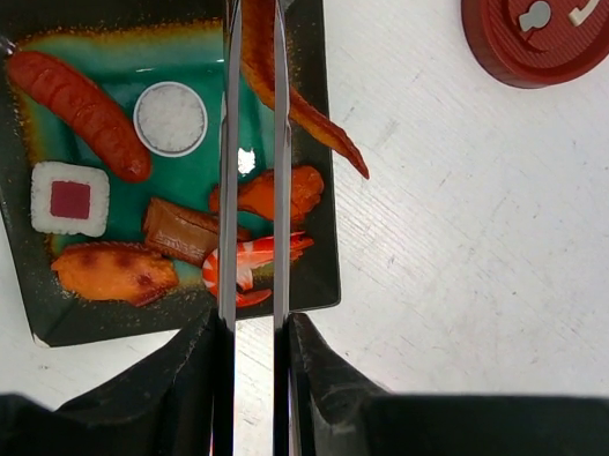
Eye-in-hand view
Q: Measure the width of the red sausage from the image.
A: 2.7 centimeters
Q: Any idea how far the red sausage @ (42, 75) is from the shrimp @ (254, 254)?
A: 15.6 centimeters
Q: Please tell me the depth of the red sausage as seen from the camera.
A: 24.4 centimeters
